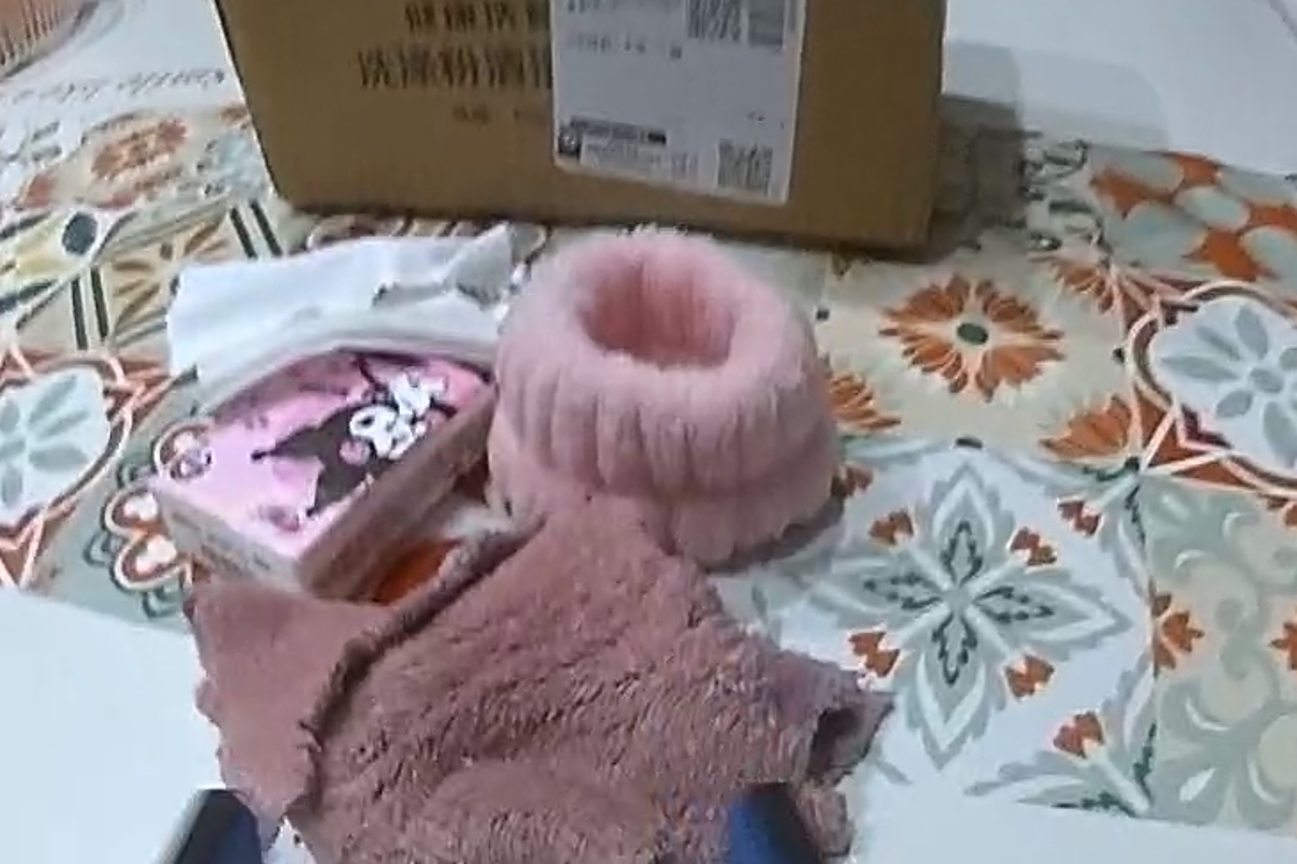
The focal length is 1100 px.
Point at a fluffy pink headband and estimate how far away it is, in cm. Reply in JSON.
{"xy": [656, 377], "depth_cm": 21.2}
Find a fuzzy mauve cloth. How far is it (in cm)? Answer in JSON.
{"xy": [558, 722], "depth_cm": 17.8}
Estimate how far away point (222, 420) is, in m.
0.263
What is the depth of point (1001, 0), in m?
0.460
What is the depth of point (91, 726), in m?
0.237
